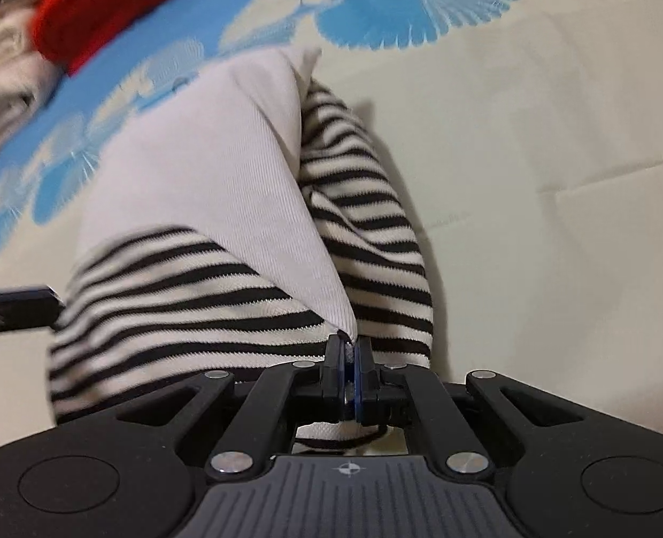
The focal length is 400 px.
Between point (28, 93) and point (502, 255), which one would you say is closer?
point (502, 255)

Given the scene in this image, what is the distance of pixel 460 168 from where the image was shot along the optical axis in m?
0.25

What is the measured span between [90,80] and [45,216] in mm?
410

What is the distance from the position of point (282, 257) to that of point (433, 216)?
12.3 cm

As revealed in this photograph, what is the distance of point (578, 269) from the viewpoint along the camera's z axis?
197 millimetres

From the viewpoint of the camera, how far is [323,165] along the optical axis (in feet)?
0.65

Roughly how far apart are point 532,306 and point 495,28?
0.843ft

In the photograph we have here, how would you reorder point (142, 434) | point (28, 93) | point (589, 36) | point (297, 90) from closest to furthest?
point (142, 434), point (297, 90), point (589, 36), point (28, 93)

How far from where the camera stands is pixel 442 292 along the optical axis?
0.23 m

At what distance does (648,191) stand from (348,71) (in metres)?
0.27

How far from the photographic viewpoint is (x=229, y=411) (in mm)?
84

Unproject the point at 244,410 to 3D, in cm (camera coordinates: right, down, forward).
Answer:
(-1.8, 2.8, 7.6)

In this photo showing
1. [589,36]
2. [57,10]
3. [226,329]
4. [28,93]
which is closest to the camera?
[226,329]

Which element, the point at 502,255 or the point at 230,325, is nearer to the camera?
the point at 230,325

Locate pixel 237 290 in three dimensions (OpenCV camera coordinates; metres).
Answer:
(-0.039, 0.009, 0.160)

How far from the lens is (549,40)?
0.860 feet

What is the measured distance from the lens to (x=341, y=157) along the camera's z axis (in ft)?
0.66

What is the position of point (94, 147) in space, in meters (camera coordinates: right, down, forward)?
(-0.379, -0.187, 0.534)

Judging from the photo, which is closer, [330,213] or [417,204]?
[330,213]

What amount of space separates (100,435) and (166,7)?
3.155 feet

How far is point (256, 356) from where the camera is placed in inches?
5.99

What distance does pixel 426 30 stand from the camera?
32.3cm

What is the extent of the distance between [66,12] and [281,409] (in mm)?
1074
